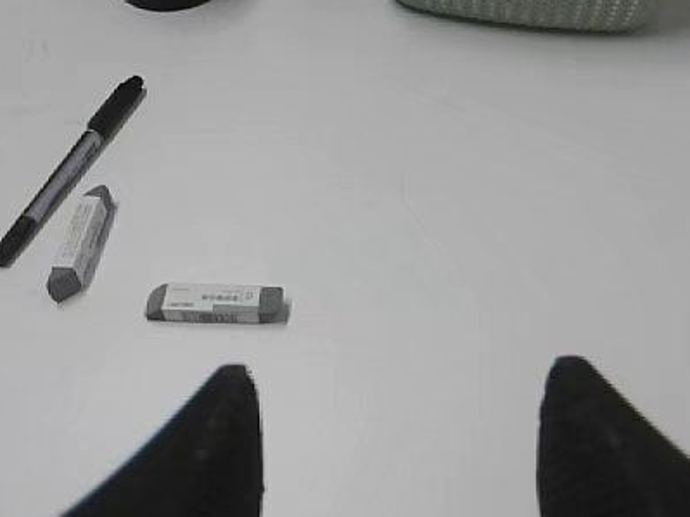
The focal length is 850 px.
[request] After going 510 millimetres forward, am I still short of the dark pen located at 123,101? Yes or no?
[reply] no
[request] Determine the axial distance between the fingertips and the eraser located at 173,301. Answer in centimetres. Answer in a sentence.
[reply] The forward offset of the eraser located at 173,301 from the gripper's fingertips along the gripper's pointing direction is 24.5 centimetres.
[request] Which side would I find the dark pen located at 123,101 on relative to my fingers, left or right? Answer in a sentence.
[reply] Aligning the TCP with the dark pen located at 123,101 requires a shift to the left.
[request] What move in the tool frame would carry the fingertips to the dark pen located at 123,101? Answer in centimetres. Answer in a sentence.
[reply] Measured from the fingertips in the end effector's frame, the dark pen located at 123,101 lies 14.6 centimetres left, 4.3 centimetres down and 35.9 centimetres forward.
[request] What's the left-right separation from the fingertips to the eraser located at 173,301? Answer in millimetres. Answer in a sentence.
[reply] The left/right gap between the gripper fingers and the eraser located at 173,301 measures 101 millimetres left.
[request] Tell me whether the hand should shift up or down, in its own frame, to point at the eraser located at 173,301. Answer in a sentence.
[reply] In the tool frame, the vertical direction toward the eraser located at 173,301 is down.
